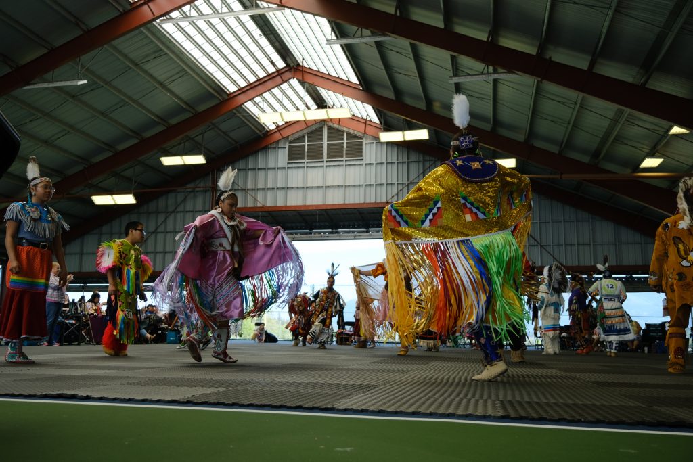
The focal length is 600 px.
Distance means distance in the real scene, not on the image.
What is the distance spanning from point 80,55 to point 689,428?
47.7ft

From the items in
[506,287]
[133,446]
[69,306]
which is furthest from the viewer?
[69,306]

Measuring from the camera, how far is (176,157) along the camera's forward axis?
19.4 m

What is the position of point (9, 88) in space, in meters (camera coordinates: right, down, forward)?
(-7.73, -3.26, 13.65)

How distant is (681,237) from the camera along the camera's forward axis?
4980 millimetres

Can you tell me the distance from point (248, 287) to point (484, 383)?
254 cm

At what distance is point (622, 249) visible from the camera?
21.3m

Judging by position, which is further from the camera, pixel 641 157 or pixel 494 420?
pixel 641 157

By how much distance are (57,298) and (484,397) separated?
29.8 feet

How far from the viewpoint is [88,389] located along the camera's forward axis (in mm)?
2895

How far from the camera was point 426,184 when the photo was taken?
379 cm

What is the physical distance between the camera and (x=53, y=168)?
19516mm

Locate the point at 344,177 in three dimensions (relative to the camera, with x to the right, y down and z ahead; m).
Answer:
(-0.06, -2.05, 22.80)

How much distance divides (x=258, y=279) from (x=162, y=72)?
13.6m

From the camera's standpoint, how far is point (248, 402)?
2.44 meters

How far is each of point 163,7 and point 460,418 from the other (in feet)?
43.5

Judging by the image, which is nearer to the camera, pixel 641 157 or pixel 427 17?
pixel 427 17

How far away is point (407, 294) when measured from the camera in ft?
12.3

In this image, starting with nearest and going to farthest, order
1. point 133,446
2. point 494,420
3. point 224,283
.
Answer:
point 133,446 < point 494,420 < point 224,283

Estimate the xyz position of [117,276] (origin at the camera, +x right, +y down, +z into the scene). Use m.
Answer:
(-2.60, 0.51, 6.77)

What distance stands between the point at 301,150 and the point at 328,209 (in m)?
2.79

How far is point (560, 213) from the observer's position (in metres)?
22.0

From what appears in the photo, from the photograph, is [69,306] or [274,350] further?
[69,306]
